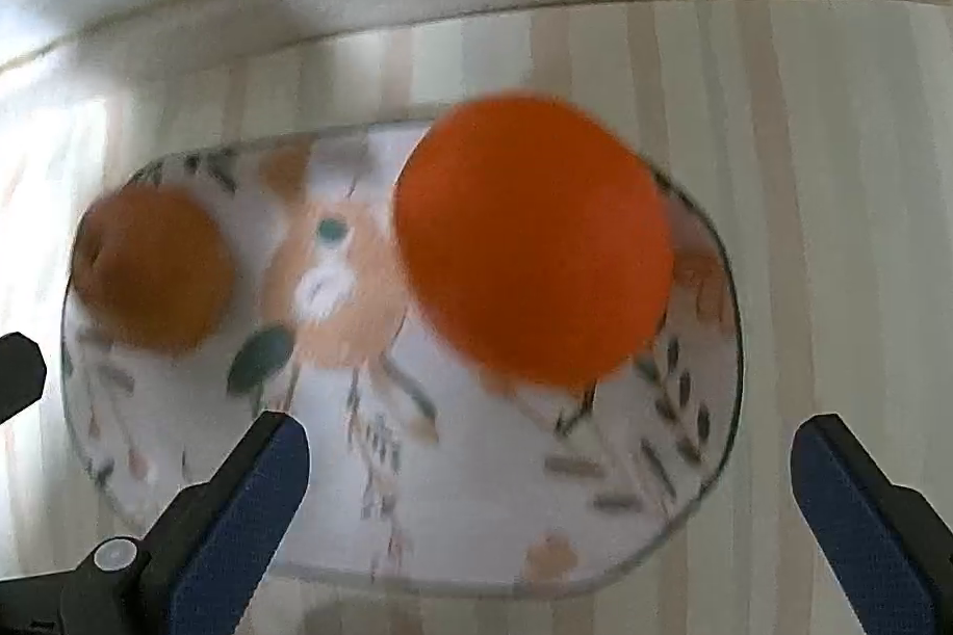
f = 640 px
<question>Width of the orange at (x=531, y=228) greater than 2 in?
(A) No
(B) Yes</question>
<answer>B</answer>
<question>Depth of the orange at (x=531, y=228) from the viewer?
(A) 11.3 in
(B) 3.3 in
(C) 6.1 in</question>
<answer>C</answer>
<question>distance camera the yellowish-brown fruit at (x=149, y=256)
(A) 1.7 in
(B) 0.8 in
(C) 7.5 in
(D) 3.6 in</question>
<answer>C</answer>
